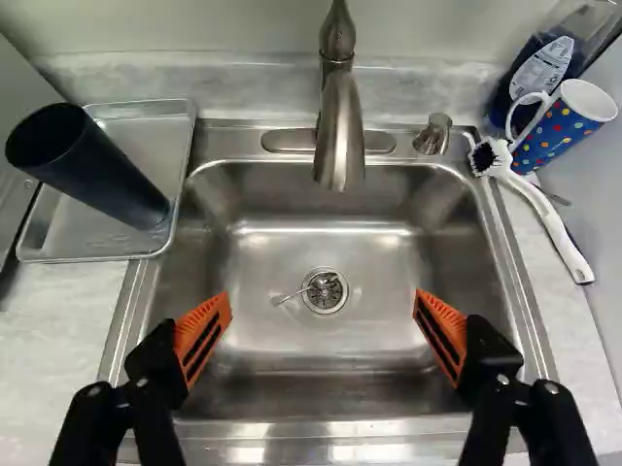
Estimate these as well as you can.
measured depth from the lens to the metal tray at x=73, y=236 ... 36.1 cm
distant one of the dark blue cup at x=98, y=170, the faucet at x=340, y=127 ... the dark blue cup
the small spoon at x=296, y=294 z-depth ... 55.1 cm
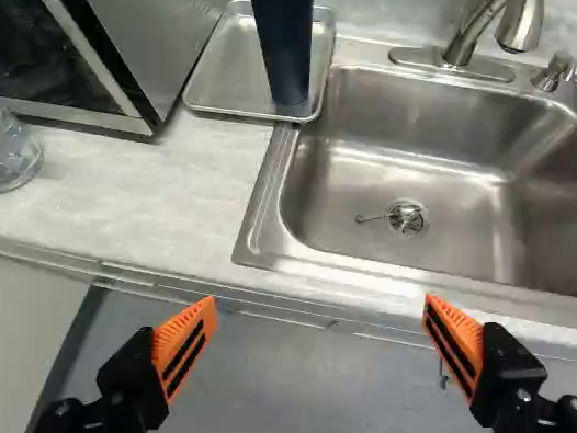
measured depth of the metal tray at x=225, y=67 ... 55.0 cm
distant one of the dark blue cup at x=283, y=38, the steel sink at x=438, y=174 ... the steel sink
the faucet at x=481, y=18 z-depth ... 40.9 cm
